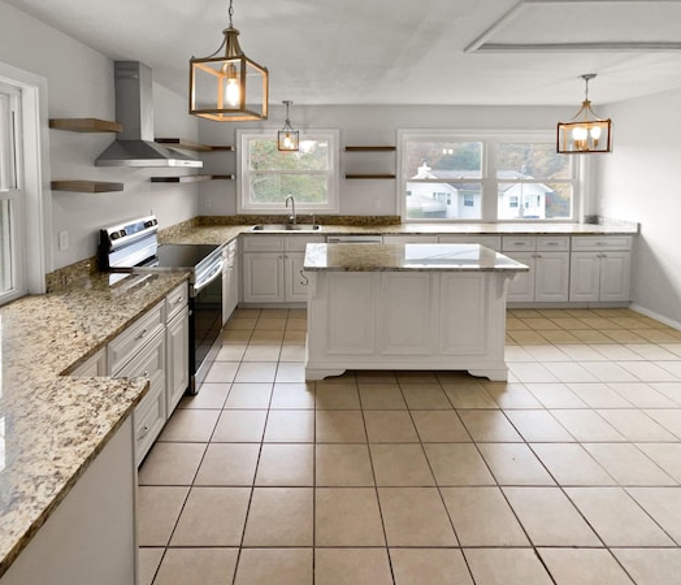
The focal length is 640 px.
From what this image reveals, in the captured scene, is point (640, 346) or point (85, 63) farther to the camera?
point (640, 346)

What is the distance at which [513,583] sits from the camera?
2.18 meters

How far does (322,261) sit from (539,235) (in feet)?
10.5

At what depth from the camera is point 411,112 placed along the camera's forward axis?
7.25m

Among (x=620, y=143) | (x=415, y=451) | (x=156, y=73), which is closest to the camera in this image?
(x=415, y=451)

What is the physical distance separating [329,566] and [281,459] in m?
0.92

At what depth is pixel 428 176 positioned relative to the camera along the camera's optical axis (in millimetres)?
7467

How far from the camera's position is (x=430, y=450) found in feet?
10.7

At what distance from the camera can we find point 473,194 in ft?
24.7

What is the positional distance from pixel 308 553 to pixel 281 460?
81cm

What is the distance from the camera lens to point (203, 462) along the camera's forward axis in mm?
3108

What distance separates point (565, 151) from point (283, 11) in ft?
10.5

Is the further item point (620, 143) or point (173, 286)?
point (620, 143)

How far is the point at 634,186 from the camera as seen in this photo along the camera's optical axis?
668cm

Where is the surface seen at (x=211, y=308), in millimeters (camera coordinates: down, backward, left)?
(114, -4476, 904)

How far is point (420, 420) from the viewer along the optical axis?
3679 millimetres

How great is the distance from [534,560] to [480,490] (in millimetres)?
544

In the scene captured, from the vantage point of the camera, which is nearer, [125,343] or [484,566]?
[484,566]

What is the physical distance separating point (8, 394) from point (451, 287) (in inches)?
121

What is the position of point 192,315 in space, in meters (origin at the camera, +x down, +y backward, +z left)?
(0.14, -3.98, 0.92)

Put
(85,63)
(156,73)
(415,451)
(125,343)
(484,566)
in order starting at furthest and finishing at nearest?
(156,73)
(85,63)
(415,451)
(125,343)
(484,566)

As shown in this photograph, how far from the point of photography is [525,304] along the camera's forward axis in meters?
6.86

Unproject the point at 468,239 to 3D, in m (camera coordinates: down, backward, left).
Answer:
(-0.55, -6.76, -1.35)
